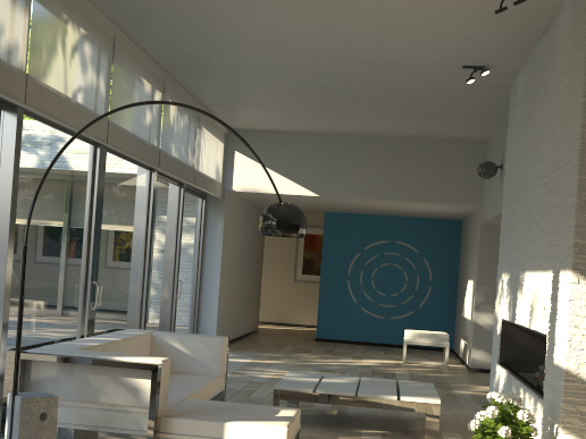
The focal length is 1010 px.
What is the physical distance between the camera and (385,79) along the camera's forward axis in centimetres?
975

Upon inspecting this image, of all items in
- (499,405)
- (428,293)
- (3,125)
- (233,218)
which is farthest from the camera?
(428,293)

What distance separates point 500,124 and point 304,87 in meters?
2.74

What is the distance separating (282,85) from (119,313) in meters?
2.96

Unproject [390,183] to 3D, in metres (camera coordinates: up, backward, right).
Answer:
(0.48, -13.63, 1.29)

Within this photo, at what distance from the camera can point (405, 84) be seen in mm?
9918

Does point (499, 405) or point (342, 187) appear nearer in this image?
point (499, 405)

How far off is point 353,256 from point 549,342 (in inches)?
423

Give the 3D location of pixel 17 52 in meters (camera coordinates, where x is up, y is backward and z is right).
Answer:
(1.02, -6.07, -1.68)

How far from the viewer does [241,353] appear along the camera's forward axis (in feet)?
44.5

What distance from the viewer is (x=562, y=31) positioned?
22.1 ft

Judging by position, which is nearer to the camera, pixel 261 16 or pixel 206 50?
pixel 261 16

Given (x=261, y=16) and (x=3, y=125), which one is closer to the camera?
(x=3, y=125)

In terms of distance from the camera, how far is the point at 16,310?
647cm

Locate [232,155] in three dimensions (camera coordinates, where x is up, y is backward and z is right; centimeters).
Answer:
(87, -1384, -84)

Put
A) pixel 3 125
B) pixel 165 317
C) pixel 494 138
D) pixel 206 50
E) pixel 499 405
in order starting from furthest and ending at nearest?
pixel 494 138
pixel 165 317
pixel 206 50
pixel 3 125
pixel 499 405

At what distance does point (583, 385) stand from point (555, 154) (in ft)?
5.24

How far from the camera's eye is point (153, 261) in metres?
10.7

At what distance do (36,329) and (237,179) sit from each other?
7124mm

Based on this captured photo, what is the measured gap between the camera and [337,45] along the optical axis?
8.42 m

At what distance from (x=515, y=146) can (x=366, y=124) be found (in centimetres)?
394

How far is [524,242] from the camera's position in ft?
25.7

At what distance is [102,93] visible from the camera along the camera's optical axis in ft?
26.0
